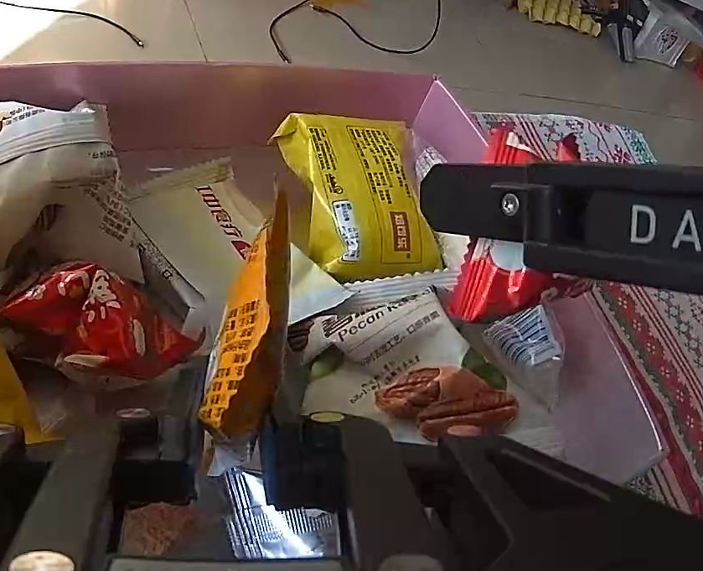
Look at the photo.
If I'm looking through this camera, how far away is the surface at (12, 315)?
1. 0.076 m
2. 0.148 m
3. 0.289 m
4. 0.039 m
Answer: 2.
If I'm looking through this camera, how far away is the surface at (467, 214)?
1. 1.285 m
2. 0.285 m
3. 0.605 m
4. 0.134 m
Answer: 4.
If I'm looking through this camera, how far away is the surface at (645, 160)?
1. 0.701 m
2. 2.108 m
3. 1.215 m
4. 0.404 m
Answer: 4.
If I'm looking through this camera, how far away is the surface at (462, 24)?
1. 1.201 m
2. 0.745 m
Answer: 1.
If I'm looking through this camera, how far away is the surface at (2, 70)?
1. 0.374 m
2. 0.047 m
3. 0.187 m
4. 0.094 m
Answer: 3.
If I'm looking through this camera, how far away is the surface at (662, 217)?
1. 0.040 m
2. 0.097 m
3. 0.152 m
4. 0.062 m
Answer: 2.
